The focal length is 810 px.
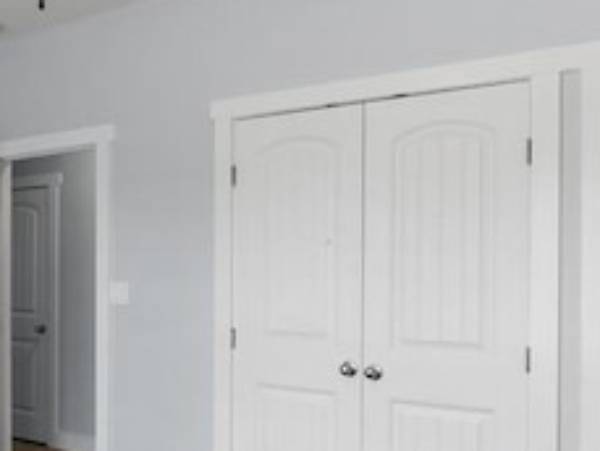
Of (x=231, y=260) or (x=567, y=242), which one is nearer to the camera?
(x=567, y=242)

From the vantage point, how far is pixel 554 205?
10.1 feet

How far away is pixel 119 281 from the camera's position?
13.0 ft

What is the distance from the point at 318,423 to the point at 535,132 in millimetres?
1410

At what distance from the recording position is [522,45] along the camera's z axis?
125 inches

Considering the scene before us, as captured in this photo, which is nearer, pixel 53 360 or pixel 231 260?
pixel 231 260

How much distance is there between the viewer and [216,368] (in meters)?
3.69

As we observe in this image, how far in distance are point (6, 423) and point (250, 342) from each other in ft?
5.73

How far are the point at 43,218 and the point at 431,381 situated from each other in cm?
359

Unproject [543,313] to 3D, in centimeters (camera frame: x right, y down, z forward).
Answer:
(80, 31, 309)

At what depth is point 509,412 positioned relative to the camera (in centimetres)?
316

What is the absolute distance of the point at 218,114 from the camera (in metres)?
3.71

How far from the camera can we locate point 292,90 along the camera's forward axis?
3.58 meters

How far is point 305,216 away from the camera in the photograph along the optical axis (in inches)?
139

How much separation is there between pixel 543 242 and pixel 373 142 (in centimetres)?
73

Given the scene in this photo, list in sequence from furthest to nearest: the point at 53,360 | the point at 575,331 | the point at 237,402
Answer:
the point at 53,360
the point at 237,402
the point at 575,331

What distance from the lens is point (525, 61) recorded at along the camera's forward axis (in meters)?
3.16

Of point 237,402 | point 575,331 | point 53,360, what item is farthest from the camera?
point 53,360

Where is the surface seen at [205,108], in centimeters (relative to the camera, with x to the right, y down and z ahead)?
(-45, -54, 378)

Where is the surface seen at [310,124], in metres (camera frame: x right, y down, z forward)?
(0.02, -0.42, 3.53)

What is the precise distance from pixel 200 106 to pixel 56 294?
2623 mm

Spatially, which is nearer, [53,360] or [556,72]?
[556,72]

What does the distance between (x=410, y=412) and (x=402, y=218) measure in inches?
29.7
